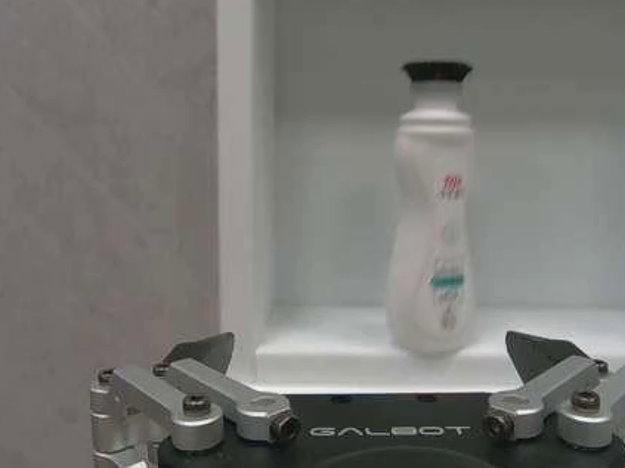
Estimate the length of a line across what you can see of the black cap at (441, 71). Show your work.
True size ~ 3.2 cm
Opposite edges: (405, 71), (470, 71)
Size in the image = 470 - 405 = 65 px
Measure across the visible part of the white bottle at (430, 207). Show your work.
True size ~ 14.6 cm
Opposite edges: (430, 62), (430, 353)
Size in the image = 353 - 62 = 291 px
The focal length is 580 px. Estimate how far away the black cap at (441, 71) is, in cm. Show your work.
Depth = focal length * true size / size in the image = 580 * 3.2 / 65 = 28.6 cm
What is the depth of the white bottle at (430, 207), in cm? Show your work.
Depth = focal length * true size / size in the image = 580 * 14.6 / 291 = 29.1 cm
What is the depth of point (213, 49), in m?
0.381
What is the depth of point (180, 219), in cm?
38.5
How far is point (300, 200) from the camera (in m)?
0.383
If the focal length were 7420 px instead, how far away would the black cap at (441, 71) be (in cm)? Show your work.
Depth = focal length * true size / size in the image = 7420 * 3.2 / 65 = 365.3 cm
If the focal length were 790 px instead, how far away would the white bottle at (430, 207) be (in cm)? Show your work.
Depth = focal length * true size / size in the image = 790 * 14.6 / 291 = 39.6 cm
